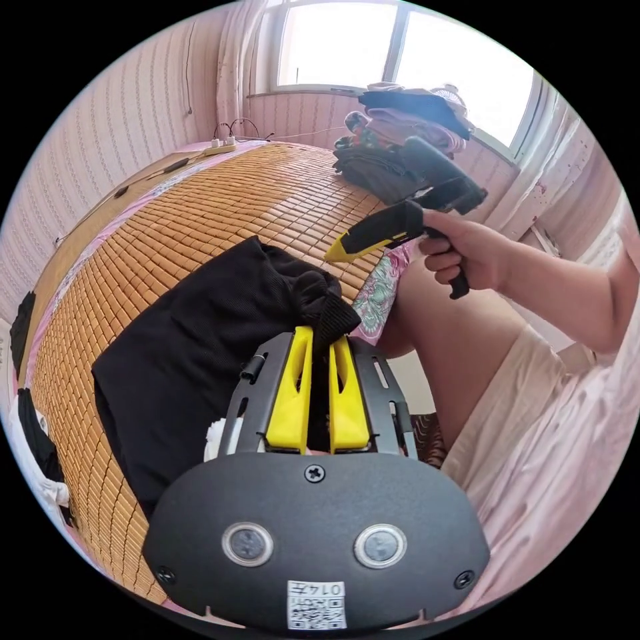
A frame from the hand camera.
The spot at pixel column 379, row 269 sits 34.6 cm from the camera.
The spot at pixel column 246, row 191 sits 45.0 cm from the camera.
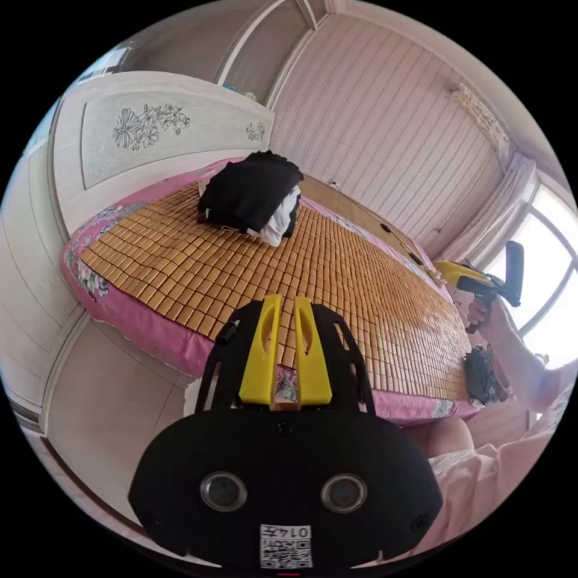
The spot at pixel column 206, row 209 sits 51.7 cm from the camera.
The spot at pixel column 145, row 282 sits 33.6 cm from the camera.
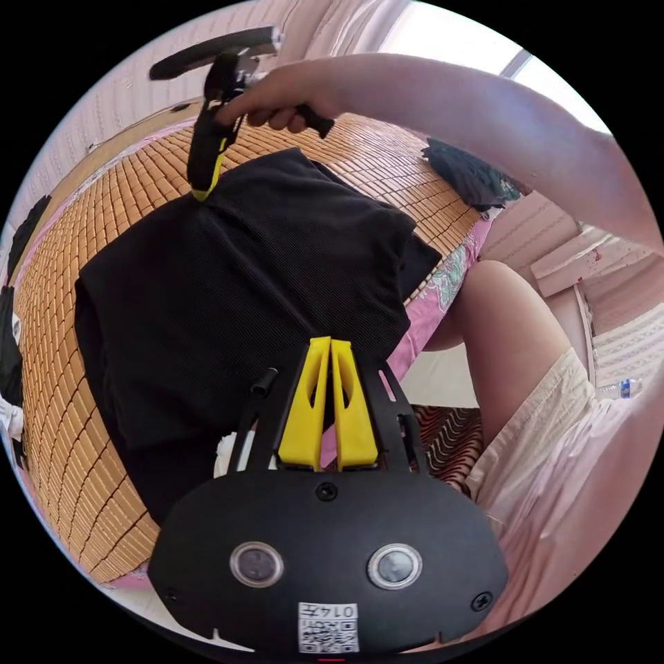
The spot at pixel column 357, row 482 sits 4.8 cm from the camera.
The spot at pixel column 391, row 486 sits 4.6 cm from the camera.
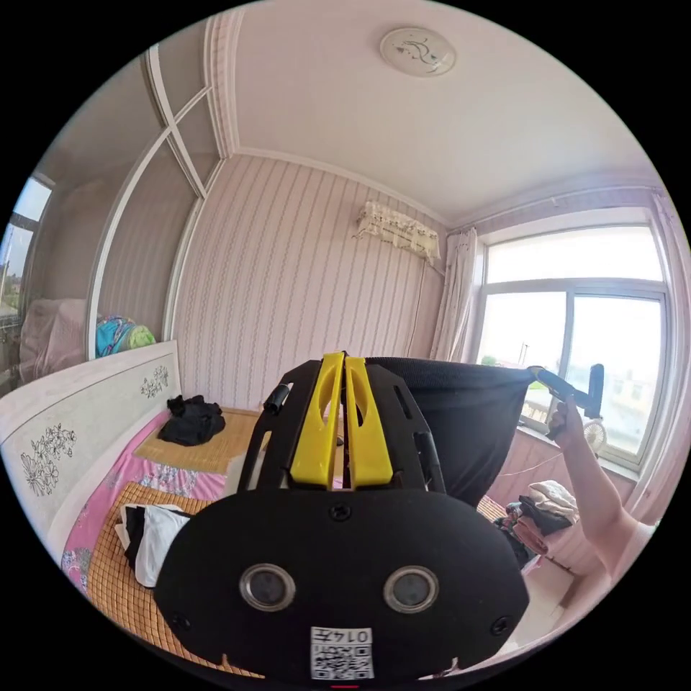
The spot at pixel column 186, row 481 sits 56.3 cm from the camera.
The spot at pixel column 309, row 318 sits 157.3 cm from the camera.
